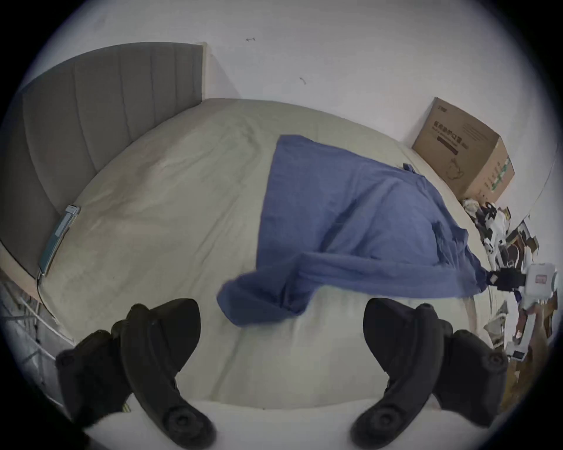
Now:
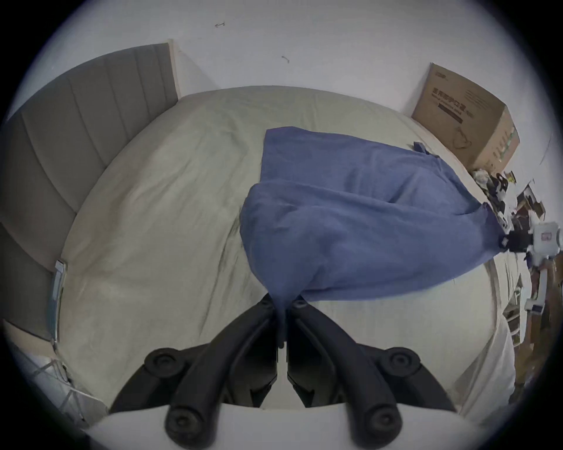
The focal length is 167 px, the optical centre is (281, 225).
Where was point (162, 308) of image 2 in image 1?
[172, 246]
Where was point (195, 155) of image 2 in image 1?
[217, 146]
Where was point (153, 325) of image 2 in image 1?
[160, 259]
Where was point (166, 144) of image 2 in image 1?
[191, 134]
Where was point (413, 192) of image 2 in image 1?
[392, 198]
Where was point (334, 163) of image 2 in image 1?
[328, 168]
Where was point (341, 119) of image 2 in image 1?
[342, 139]
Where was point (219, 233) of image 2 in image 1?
[231, 199]
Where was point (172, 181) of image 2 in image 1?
[196, 160]
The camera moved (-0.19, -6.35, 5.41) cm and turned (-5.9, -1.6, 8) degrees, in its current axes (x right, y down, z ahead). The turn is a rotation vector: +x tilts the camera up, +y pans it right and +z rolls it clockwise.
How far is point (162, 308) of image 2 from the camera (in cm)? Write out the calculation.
Match in image 1: (172, 246)
Lens distortion: too large to triangulate
Depth ≈ 13.5 cm
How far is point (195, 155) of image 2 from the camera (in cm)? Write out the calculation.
Match in image 1: (217, 146)
Lens distortion: too large to triangulate
Depth ≈ 27.5 cm
